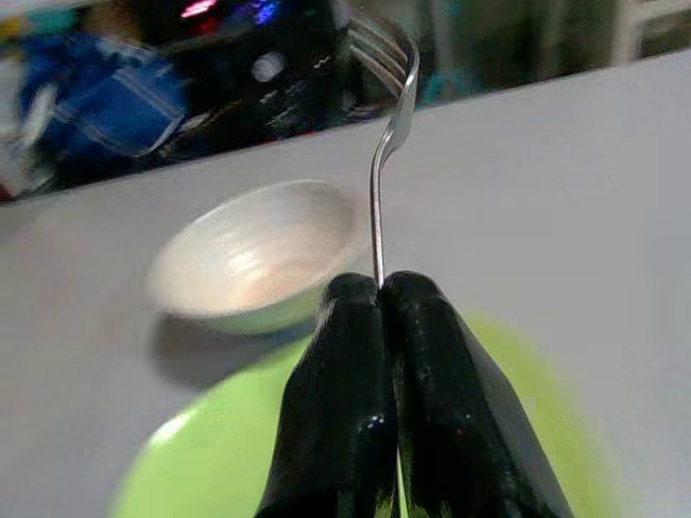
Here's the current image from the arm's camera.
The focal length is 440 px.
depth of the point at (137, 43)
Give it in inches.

42.7 in

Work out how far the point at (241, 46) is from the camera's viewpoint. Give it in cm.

88.4 cm

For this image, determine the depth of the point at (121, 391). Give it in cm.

29.1 cm

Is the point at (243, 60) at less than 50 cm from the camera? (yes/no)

No

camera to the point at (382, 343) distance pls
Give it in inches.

2.8 in

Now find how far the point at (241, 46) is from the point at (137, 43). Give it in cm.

38.1 cm

